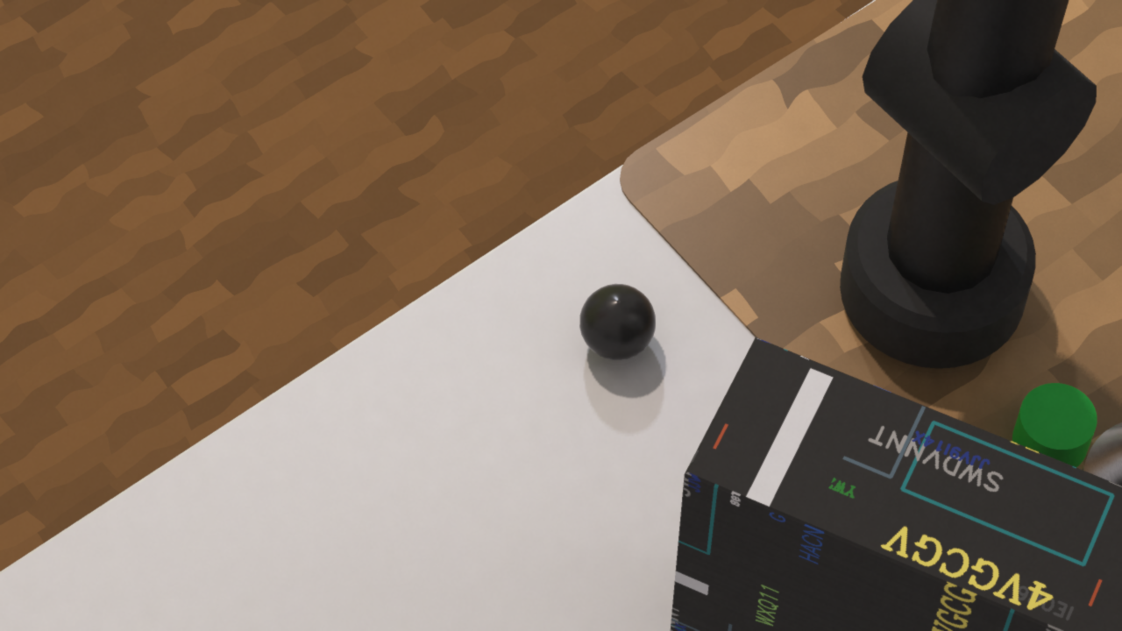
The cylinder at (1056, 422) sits 0.992 m from the camera.
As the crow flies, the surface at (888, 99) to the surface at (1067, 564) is 0.200 m.
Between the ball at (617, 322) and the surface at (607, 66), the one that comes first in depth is the ball at (617, 322).
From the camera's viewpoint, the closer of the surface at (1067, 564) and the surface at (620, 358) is the surface at (1067, 564).
